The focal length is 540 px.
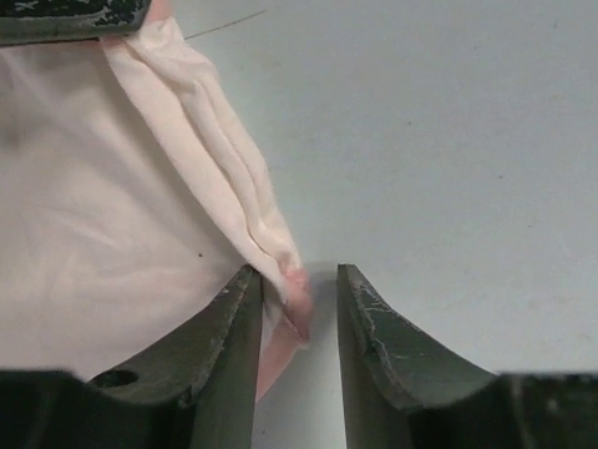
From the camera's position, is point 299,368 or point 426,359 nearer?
point 426,359

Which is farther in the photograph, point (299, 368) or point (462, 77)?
point (299, 368)

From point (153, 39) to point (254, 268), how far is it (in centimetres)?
6.7

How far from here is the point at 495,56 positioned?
0.134 m

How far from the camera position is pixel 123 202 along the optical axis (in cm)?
15.6

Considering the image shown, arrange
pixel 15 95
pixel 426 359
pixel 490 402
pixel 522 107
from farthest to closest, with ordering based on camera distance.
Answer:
pixel 15 95, pixel 522 107, pixel 426 359, pixel 490 402

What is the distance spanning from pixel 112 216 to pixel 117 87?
0.121 ft

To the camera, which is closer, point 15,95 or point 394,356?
point 394,356

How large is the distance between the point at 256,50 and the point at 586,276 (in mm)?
107

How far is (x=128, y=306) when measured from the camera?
0.162 metres

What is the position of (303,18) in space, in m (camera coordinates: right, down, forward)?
(0.001, -0.055, 0.142)

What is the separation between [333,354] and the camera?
0.524ft

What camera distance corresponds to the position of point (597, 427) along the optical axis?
0.107 ft

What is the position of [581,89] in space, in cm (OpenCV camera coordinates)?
(7.0, -3.4, 13.1)

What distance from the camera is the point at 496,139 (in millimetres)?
138

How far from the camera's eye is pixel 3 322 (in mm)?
172

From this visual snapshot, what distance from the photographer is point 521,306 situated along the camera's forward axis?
0.145 metres

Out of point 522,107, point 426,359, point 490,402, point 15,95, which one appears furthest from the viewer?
point 15,95

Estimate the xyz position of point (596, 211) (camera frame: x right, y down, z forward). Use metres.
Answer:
(0.076, -0.003, 0.136)

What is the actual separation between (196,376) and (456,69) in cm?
10.2

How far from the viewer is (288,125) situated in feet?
0.487

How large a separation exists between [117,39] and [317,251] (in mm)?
77

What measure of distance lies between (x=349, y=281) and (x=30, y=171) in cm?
10.1
